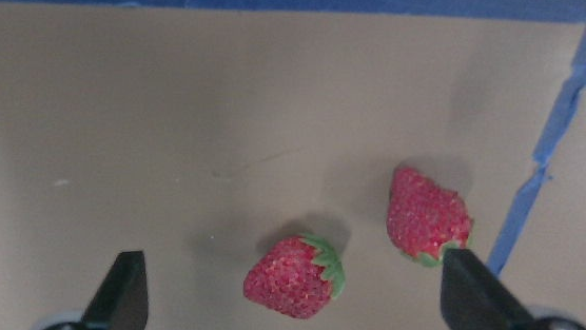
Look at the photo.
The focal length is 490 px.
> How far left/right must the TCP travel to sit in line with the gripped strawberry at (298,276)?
Just about 0.4 cm right.
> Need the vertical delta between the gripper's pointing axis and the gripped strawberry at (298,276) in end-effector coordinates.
1.7 cm down relative to the gripper axis.
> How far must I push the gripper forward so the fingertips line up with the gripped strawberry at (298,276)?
2.4 cm or so.
